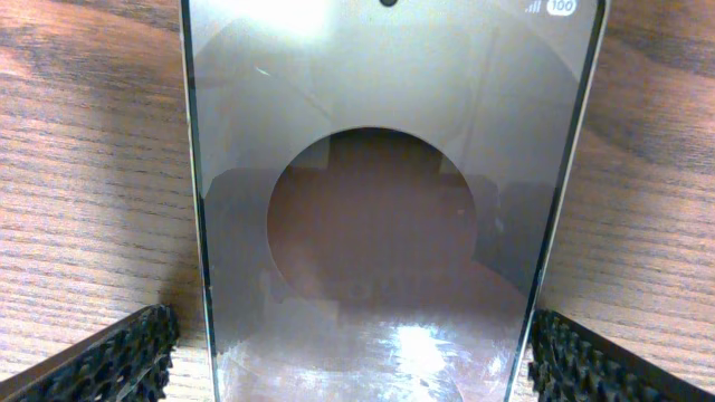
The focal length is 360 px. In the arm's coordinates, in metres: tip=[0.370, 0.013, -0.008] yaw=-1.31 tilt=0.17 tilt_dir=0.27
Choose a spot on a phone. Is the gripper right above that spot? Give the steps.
Phone: at (385, 111)
Going straight down, the gripper lands at: (356, 329)
Error right in the image ≈ 0.005 m
Error up in the image ≈ 0.057 m
Image right, in the arm's axes = (cos(yaw), sin(yaw)) = (cos(-1.31), sin(-1.31)) = (0.258, -0.966)
Image up, in the arm's axes = (-sin(yaw), cos(yaw)) = (0.966, 0.258)
Move = error right × image right + error up × image up = 0.005 × (0.258, -0.966) + 0.057 × (0.966, 0.258) = (0.056, 0.010) m
Goal = tip + move = (0.370, 0.013) + (0.056, 0.010) = (0.426, 0.023) m
Distance to move = √(0.056² + 0.010²) = 0.057 m
Lined up (within 0.02 m)? 0.057 ≥ 0.02, so no
